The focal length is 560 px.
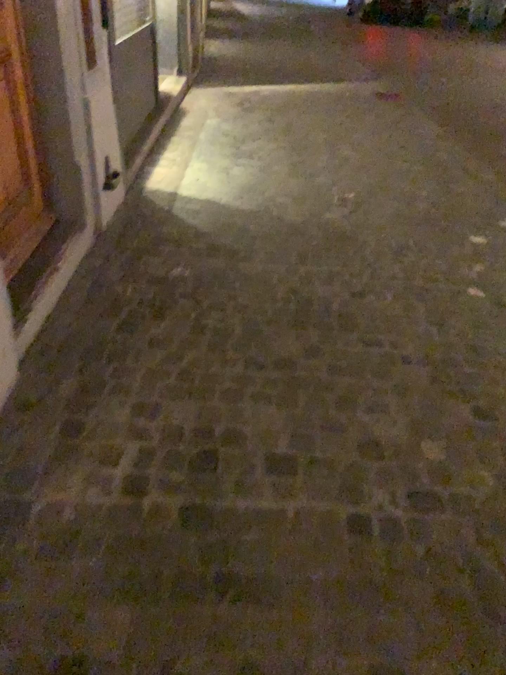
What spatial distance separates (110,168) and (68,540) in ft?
7.64

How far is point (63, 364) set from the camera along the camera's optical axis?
2.05 m

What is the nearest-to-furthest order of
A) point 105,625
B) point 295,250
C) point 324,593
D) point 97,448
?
point 105,625
point 324,593
point 97,448
point 295,250

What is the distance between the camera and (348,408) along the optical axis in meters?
1.98

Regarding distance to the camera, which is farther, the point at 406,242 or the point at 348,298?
the point at 406,242

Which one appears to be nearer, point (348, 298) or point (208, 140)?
point (348, 298)

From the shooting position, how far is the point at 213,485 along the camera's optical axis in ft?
5.37

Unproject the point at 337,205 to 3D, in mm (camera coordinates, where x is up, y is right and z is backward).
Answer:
(830, 569, -3752)

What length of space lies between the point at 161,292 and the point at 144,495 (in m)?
1.17

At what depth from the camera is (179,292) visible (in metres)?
2.57

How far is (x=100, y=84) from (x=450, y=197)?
2.54 meters

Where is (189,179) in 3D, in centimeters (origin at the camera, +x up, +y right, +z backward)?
(106, -44, -396)

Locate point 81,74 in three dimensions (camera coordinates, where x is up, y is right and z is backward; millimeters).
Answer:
(1192, -792, -2617)

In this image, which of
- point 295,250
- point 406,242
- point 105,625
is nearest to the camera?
point 105,625

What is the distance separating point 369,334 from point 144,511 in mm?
1262

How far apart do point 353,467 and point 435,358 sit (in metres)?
0.76

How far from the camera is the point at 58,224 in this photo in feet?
9.31

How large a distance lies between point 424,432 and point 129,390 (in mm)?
1020

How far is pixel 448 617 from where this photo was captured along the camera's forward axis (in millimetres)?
1354

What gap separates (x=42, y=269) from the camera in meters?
2.43

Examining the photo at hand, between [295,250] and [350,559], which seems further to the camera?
[295,250]

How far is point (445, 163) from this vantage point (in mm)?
4746

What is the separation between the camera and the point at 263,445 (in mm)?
1787
